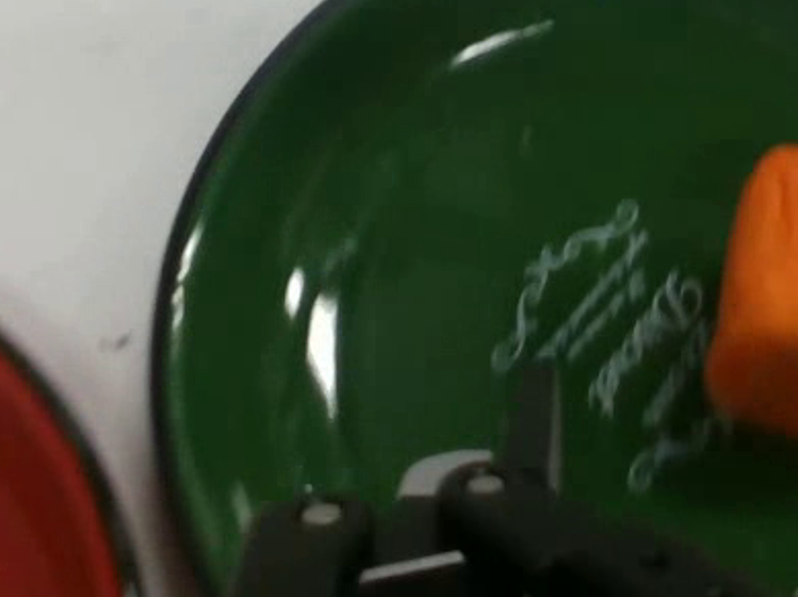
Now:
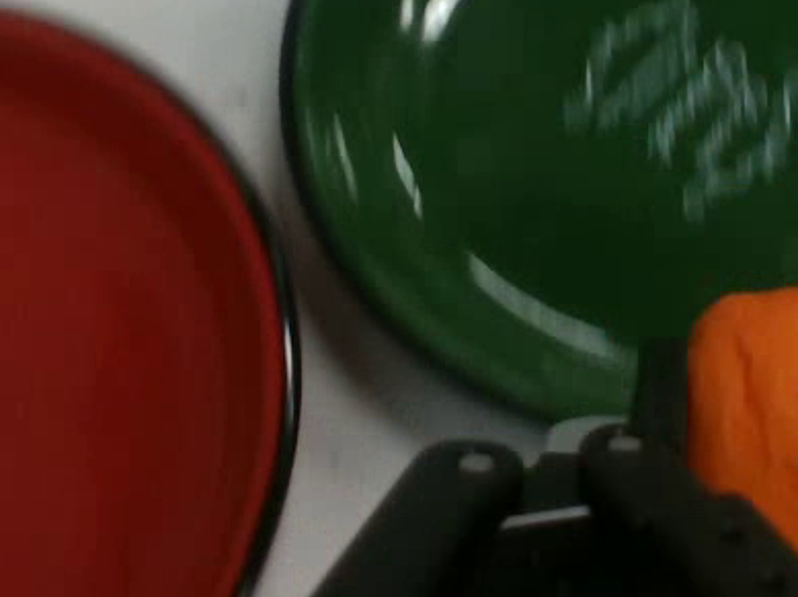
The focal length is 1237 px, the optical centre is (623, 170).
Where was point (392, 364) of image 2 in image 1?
out of view
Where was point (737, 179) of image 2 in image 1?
[692, 443]
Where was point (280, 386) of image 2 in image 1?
out of view
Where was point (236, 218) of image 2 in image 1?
[90, 531]
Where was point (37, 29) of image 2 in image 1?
out of view
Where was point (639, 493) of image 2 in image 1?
on the gripper
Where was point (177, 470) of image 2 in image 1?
out of view
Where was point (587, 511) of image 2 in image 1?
on the gripper
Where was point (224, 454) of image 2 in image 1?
out of view
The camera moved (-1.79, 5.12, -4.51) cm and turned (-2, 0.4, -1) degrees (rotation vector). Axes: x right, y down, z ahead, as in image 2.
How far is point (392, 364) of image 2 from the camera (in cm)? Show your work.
In image 1: out of view, so can't triangulate
Depth by eye ≈ 32.1 cm
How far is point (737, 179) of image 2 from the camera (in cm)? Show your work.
In image 1: (692, 443)
Lens distortion: small
With the camera's turn undone = (692, 443) rotated by (2, -0.4, 1) degrees = (679, 399)
Parallax in y = 399 - 179 = 220 px
Pixels from centre = 399 - 170 = 229 px
Depth = (focal length · move down - pixels from centre · move ahead) / parallax = (1237 · 5.12 - 229 · (-4.51)) / 220 = (6333.44 - (-1032.79)) / 220 = 7366.23 / 220 = 33.5 cm
